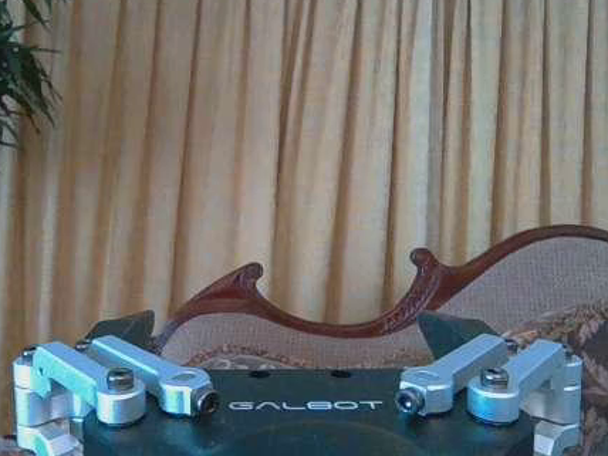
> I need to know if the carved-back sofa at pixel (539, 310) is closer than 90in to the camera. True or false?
True
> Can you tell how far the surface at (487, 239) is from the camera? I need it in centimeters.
246.2cm
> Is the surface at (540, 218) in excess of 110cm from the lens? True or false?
True
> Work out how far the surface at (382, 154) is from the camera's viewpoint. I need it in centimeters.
239.0cm
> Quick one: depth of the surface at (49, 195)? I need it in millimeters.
2235mm
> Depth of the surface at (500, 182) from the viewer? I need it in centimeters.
250.5cm
